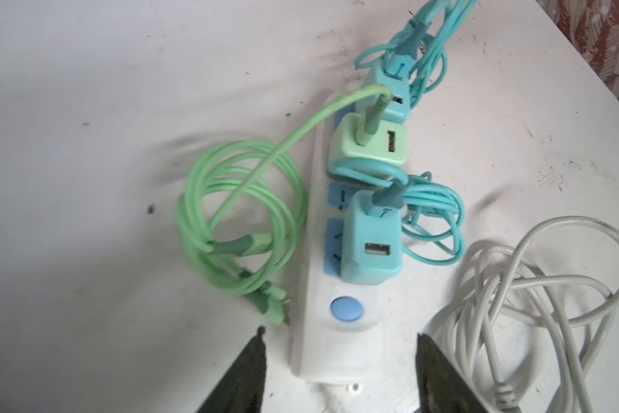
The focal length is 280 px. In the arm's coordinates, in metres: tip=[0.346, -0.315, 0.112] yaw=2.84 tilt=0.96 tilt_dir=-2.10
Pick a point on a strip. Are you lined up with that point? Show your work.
Strip: at (312, 285)
Spot straight below the gripper: (301, 342)
Offset right in the image ≈ 0.004 m
Offset up in the image ≈ 0.027 m
Image right, in the arm's axes = (cos(yaw), sin(yaw)) = (cos(2.84), sin(2.84)) = (-0.955, 0.297)
Image up, in the arm's axes = (-sin(yaw), cos(yaw)) = (-0.297, -0.955)
Move = offset right × image right + offset up × image up = 0.004 × (-0.955, 0.297) + 0.027 × (-0.297, -0.955) = (-0.012, -0.025) m
New position = tip + move = (0.346, -0.315) + (-0.012, -0.025) = (0.334, -0.340) m
Distance to move = √((-0.012)² + (-0.025)²) = 0.028 m
Lined up (within 0.02 m)? 0.028 ≥ 0.02, so no
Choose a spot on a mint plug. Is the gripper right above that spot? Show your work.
Mint plug: at (366, 145)
Spot straight below the gripper: (301, 342)
Offset right in the image ≈ 0.022 m
Offset up in the image ≈ 0.093 m
Image right, in the arm's axes = (cos(yaw), sin(yaw)) = (cos(2.84), sin(2.84)) = (-0.955, 0.297)
Image up, in the arm's axes = (-sin(yaw), cos(yaw)) = (-0.297, -0.955)
Move = offset right × image right + offset up × image up = 0.022 × (-0.955, 0.297) + 0.093 × (-0.297, -0.955) = (-0.049, -0.082) m
New position = tip + move = (0.346, -0.315) + (-0.049, -0.082) = (0.297, -0.397) m
Distance to move = √((-0.049)² + (-0.082)²) = 0.096 m
Lined up (within 0.02 m)? 0.096 ≥ 0.02, so no
